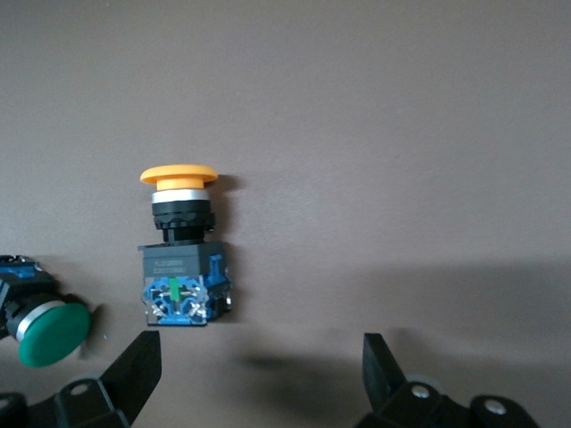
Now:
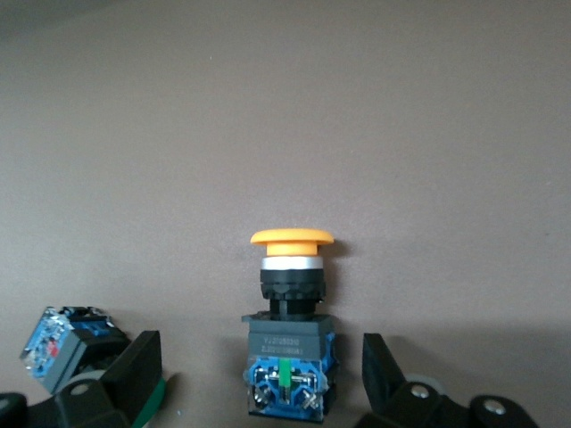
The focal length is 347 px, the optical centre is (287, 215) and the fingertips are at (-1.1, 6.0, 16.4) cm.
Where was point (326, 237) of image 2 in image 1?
[209, 171]
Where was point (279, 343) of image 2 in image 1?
[167, 265]
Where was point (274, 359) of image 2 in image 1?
[165, 279]
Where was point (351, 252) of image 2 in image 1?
[239, 186]
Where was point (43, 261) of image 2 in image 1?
out of view
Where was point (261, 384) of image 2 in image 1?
[156, 301]
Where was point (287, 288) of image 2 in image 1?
[172, 217]
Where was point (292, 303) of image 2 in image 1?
[179, 231]
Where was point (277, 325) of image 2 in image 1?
[165, 250]
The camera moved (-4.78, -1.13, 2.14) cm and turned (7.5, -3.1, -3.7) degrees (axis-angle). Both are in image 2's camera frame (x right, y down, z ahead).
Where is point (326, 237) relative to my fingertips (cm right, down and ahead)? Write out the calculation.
In image 1: (209, 171)
Lens distortion: small
With the camera's turn undone = (209, 171) rotated by (-7.5, 3.1, 3.7) degrees = (231, 213)
Parallax in x = 231 − 326 = -95 px
Pixels from centre = 231 − 287 = -56 px
Depth = (focal length × move right − pixels from centre × move ahead) / parallax = (347 × (-4.78) − (-56) × 2.14) / (-95) = (-1658.66 − (-119.84)) / (-95) = -1538.82 / (-95) = 16.2 cm
Right of the camera = (x − centre x) × depth / focal length = (326 − 287) × 16.2 / 347 = 1.8 cm
Down from the camera = (y − centre y) × depth / focal length = (237 − 215) × 16.2 / 347 = 1.0 cm
Offset = (right, down, depth) − fingertips = (1.8, 1.0, 16.2) − (-1.1, 6.0, 16.4) = (2.9, -5.0, -0.2) cm
Would the fingertips close on that exact spot? no
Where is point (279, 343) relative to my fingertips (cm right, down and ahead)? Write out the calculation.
In image 1: (167, 265)
Lens distortion: small
With the camera's turn undone = (167, 265) rotated by (-7.5, 3.1, 3.7) degrees = (180, 304)
Parallax in x = 180 − 279 = -99 px
Pixels from centre = 180 − 287 = -107 px
Depth = (focal length × move right − pixels from centre × move ahead) / parallax = (347 × (-4.78) − (-107) × 2.14) / (-99) = (-1658.66 − (-228.98)) / (-99) = -1429.68 / (-99) = 14.4 cm
Right of the camera = (x − centre x) × depth / focal length = (279 − 287) × 14.4 / 347 = -0.3 cm
Down from the camera = (y − centre y) × depth / focal length = (343 − 215) × 14.4 / 347 = 5.3 cm
Offset = (right, down, depth) − fingertips = (-0.3, 5.3, 14.4) − (-1.1, 6.0, 16.4) = (0.8, -0.7, -2.0) cm
Would the fingertips close on that exact spot? yes
